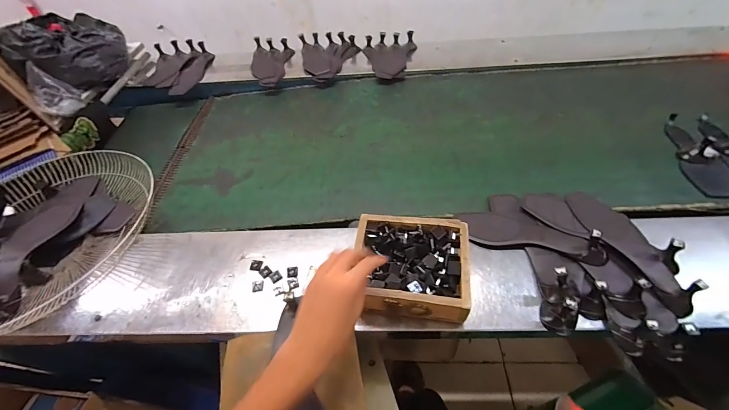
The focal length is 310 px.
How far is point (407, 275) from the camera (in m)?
0.478
